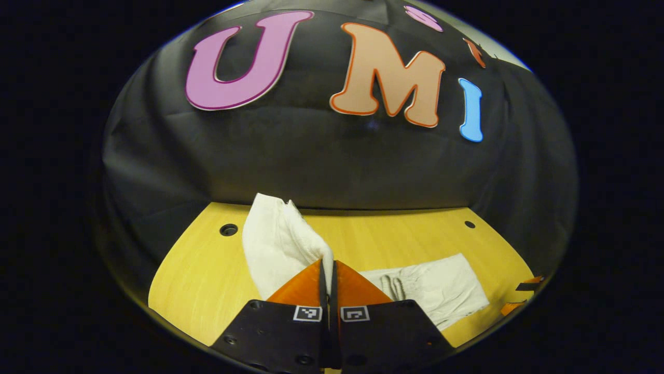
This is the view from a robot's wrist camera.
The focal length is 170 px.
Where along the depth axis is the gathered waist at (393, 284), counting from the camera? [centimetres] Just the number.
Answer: 25.6
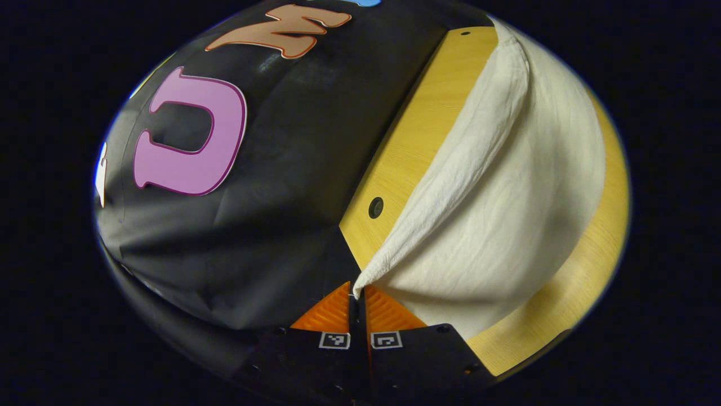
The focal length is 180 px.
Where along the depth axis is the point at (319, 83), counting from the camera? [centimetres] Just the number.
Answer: 28.0
